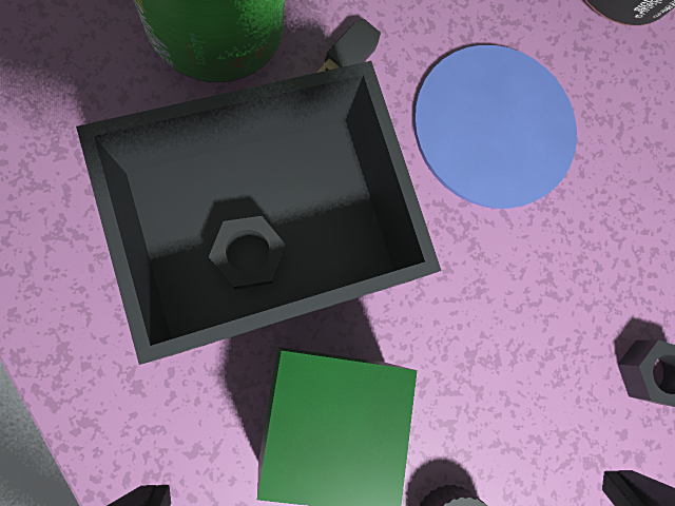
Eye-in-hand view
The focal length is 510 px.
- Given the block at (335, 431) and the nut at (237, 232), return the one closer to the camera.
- The closer one is the block.
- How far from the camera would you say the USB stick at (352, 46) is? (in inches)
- It's 11.0 in away.
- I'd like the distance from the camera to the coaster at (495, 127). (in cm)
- 29.1 cm from the camera.
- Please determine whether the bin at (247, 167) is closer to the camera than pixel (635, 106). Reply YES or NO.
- YES
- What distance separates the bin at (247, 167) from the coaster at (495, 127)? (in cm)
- I get 14.2 cm.
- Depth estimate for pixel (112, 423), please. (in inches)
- Estimated at 9.6 in.
